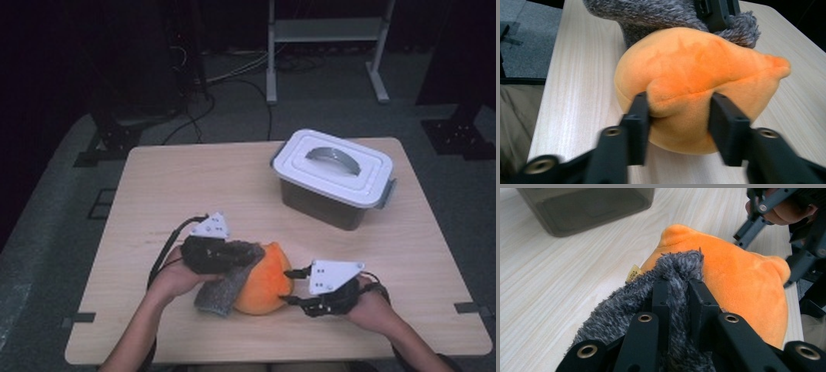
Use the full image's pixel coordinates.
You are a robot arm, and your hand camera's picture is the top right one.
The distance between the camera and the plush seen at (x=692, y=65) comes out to 92 mm.
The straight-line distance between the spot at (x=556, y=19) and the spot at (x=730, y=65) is 1547 mm.
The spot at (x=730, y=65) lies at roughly 92 mm from the camera.
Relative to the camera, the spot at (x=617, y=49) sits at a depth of 246 mm.
